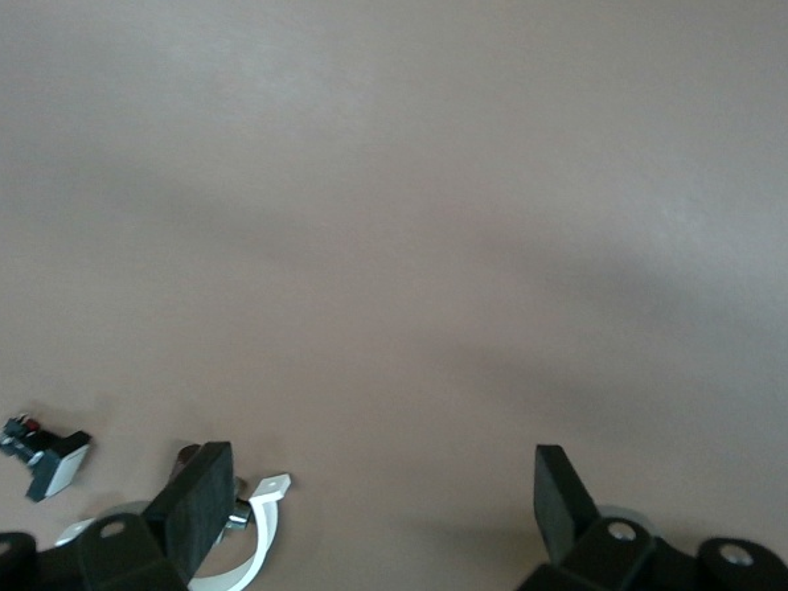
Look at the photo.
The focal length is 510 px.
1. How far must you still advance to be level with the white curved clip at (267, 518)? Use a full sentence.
Projected onto the approach axis, the distance from the fingertips to the white curved clip at (267, 518) comes to 23.0 cm.
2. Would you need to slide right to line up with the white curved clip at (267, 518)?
No
